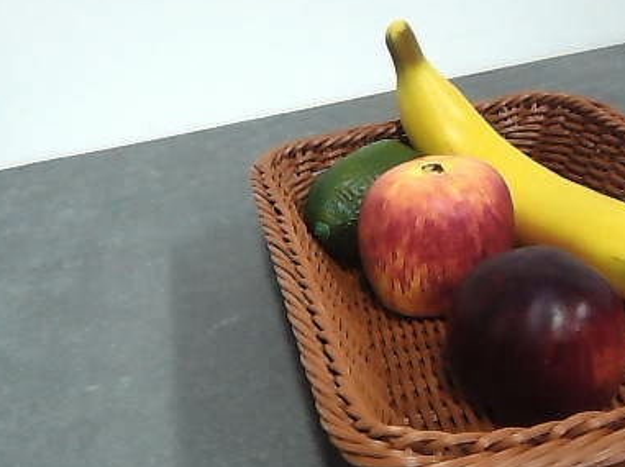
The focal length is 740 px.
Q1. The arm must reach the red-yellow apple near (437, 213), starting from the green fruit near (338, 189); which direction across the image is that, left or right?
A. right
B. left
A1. A

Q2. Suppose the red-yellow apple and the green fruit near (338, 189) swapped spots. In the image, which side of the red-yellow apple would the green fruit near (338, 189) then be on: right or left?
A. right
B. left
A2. A

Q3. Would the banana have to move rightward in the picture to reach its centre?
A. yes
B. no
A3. B

